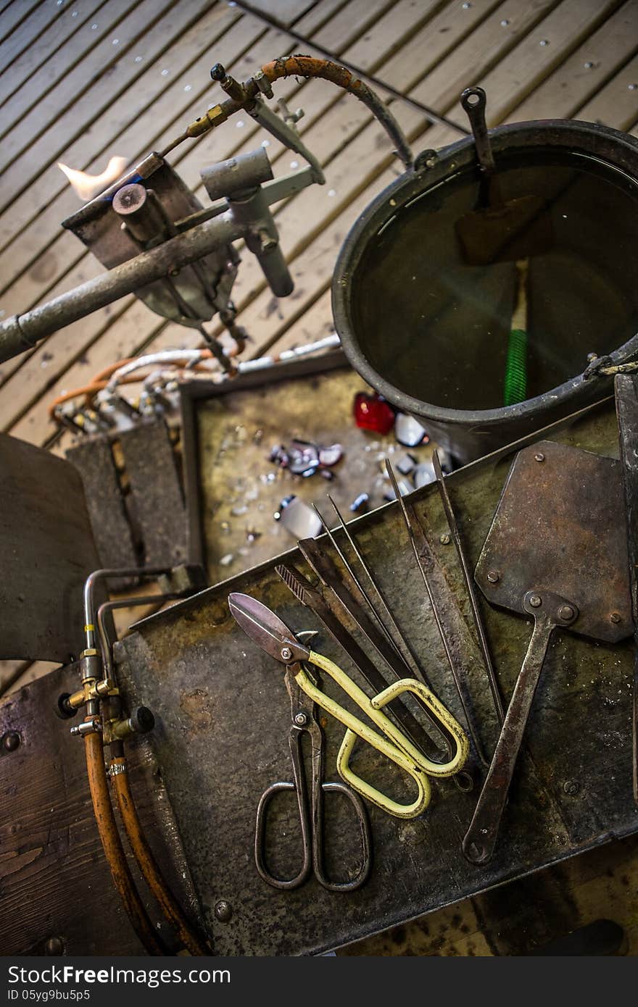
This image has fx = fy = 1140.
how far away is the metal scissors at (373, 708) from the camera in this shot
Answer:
Around 1.017 meters.
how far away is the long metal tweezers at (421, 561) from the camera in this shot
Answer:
Around 1.101 meters.
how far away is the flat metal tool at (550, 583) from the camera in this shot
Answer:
Around 1.031 meters.
